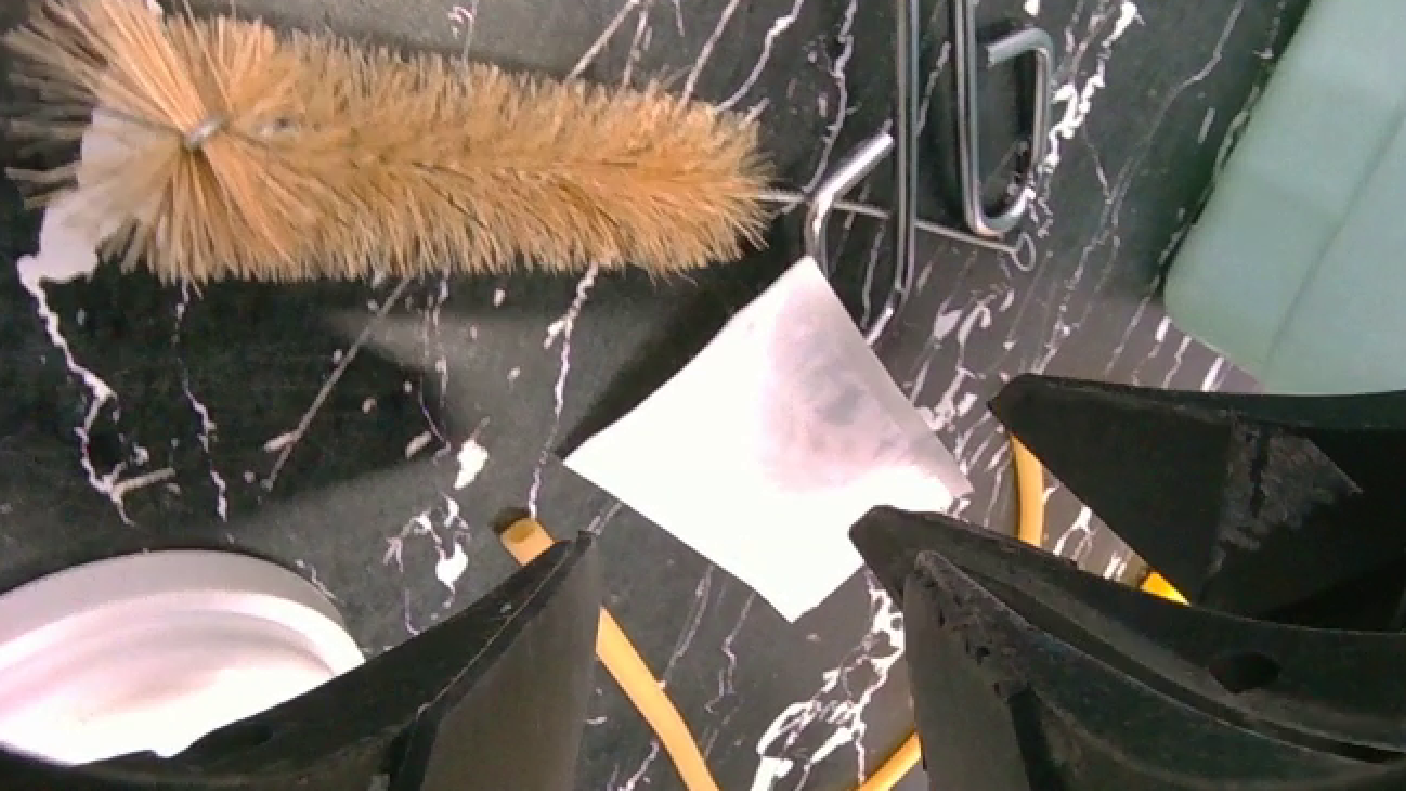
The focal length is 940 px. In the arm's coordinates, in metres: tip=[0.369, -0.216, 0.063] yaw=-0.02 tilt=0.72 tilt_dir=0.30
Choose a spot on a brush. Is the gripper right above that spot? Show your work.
Brush: at (300, 154)
Spot straight below the gripper: (596, 428)
Gap right in the image: about -0.042 m
Gap up in the image: about 0.070 m
Image right, in the arm's axes = (cos(yaw), sin(yaw)) = (cos(-0.02), sin(-0.02)) = (1.000, -0.020)
Image up, in the arm's axes = (-sin(yaw), cos(yaw)) = (0.020, 1.000)
Move = gap right * image right + gap up * image up = -0.042 * (1.000, -0.020) + 0.070 * (0.020, 1.000) = (-0.041, 0.071) m
Target = tip + move = (0.369, -0.216) + (-0.041, 0.071) = (0.328, -0.145) m
Length of the move = sqrt((-0.041)^2 + 0.071^2) = 0.082 m
Lined up (within 0.02 m)? 0.082 >= 0.02, so no
